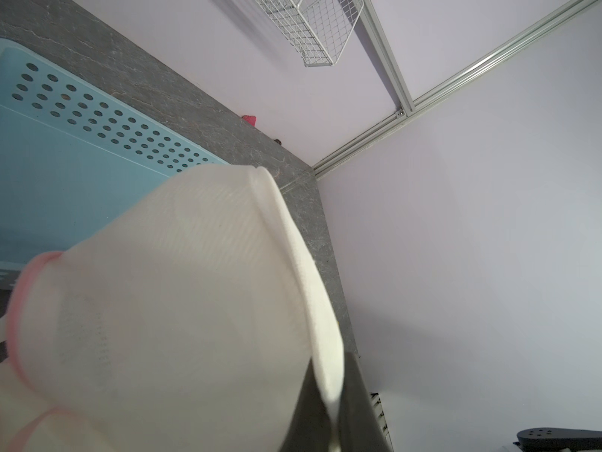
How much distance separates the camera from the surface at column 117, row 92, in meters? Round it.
around 0.43 metres
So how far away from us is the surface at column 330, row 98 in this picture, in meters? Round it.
around 0.71 metres
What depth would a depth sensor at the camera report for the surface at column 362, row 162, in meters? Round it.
around 0.87 metres
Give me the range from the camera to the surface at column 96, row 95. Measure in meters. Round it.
around 0.32 metres
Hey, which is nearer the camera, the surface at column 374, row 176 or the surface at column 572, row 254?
the surface at column 572, row 254
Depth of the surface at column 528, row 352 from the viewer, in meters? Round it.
around 0.52 metres
